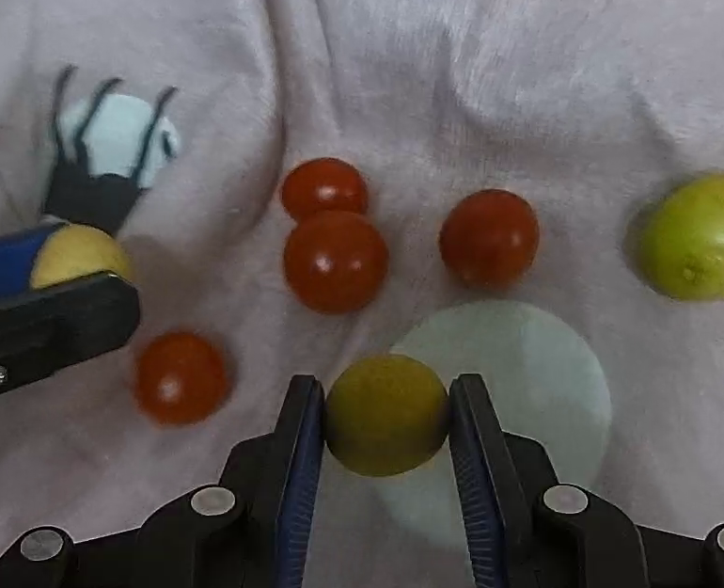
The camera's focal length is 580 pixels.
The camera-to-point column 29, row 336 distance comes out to 10.4cm.
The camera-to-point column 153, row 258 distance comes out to 16.8cm.
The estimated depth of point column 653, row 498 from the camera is 13.1cm.
